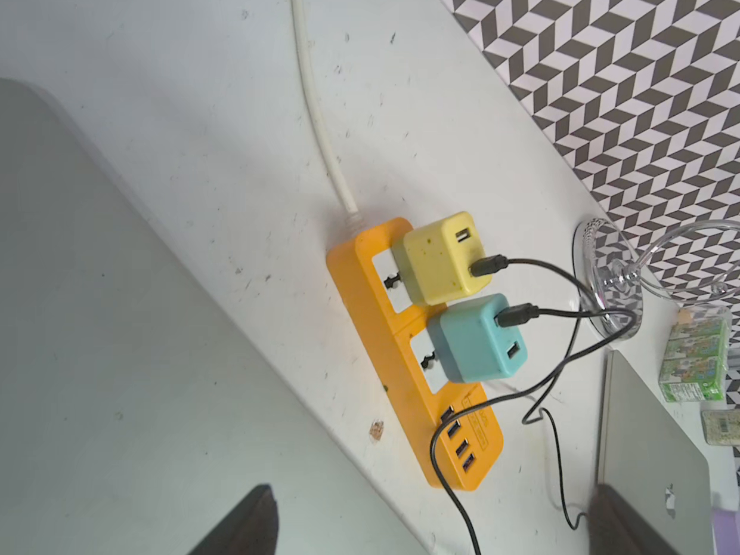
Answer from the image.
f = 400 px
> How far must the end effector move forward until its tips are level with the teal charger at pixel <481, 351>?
11.7 cm.
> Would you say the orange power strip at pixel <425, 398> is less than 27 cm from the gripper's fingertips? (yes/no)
Yes.
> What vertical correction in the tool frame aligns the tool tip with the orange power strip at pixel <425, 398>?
Down: 8.4 cm.
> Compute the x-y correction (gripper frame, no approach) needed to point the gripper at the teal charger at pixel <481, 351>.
Right: 4.3 cm, then down: 5.3 cm.
